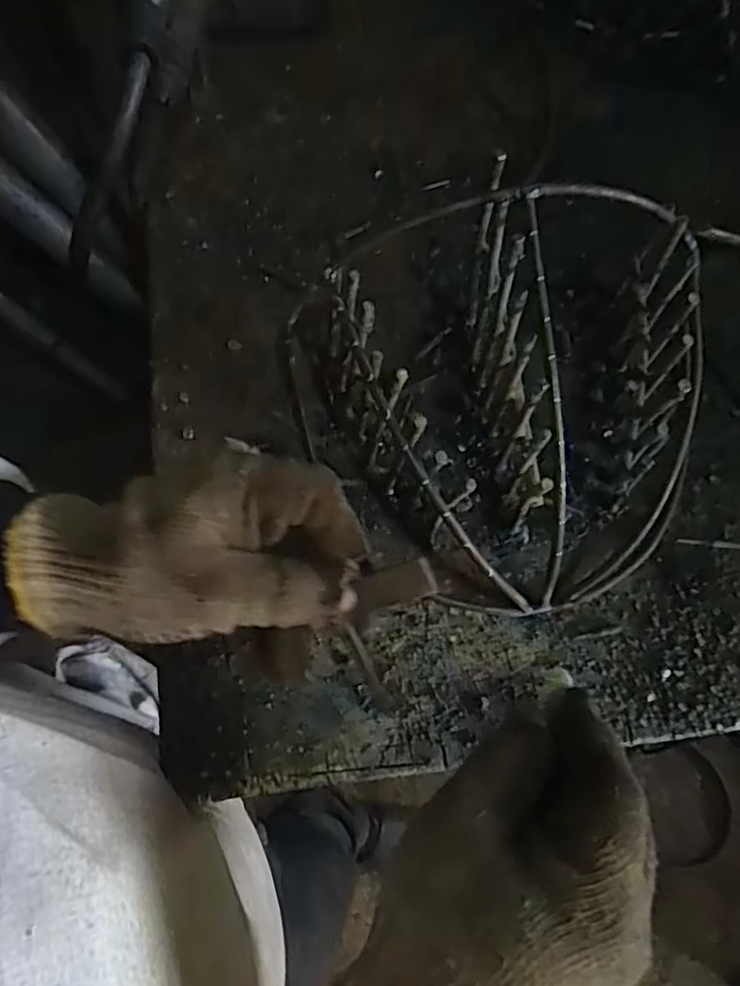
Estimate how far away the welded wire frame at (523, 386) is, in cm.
31.5
